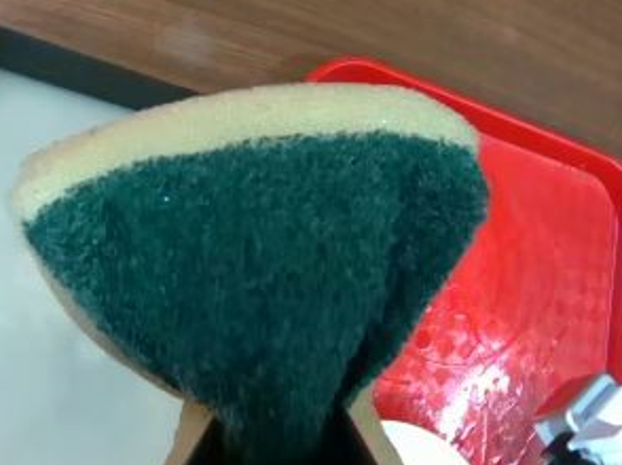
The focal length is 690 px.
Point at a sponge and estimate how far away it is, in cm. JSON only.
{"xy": [252, 220], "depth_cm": 7.5}
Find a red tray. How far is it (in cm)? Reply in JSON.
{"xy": [529, 324], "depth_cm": 46.6}
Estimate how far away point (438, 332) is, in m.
0.433
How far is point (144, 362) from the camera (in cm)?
7.8
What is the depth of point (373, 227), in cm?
7.7
